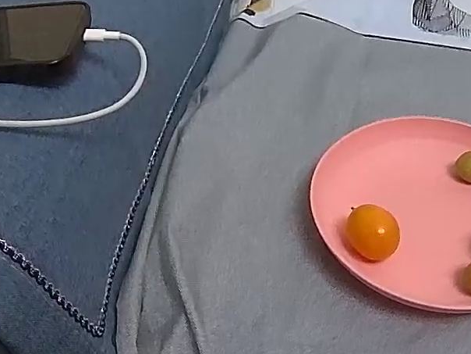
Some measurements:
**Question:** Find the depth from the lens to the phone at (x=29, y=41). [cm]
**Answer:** Looks like 32.3 centimeters.

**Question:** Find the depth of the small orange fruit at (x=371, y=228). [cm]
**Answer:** Looks like 40.1 centimeters.

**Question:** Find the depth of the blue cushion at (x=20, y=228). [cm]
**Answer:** Looks like 27.7 centimeters.

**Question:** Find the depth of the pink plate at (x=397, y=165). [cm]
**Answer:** Looks like 48.0 centimeters.

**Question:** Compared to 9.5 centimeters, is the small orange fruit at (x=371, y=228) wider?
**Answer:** Nope

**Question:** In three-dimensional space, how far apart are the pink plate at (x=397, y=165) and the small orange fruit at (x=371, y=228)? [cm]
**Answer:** Just about 10.0 centimeters.

